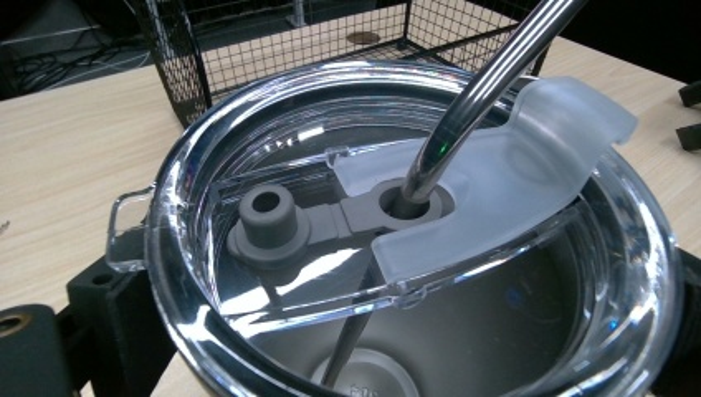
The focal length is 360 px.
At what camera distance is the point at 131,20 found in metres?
1.821

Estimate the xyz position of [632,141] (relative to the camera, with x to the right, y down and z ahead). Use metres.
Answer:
(0.284, -0.058, 0.358)

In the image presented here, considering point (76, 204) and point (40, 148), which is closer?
point (76, 204)

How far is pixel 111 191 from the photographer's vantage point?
0.993ft

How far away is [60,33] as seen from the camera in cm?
181.3

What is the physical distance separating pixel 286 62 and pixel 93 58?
73.42 inches

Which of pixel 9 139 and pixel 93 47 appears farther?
pixel 93 47

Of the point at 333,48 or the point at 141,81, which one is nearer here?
the point at 141,81

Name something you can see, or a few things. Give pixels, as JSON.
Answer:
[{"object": "straw", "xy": [480, 91]}, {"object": "clear lid", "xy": [205, 191]}]

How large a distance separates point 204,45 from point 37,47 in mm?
813

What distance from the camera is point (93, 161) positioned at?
0.329 metres

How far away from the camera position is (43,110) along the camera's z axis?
0.388m

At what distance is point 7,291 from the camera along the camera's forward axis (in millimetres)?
237

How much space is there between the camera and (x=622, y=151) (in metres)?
0.347

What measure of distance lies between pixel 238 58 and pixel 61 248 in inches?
12.49

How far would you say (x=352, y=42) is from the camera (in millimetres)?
516

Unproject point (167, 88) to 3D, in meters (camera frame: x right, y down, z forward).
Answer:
(-0.186, -0.112, 0.362)

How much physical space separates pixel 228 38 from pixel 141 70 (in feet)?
5.691
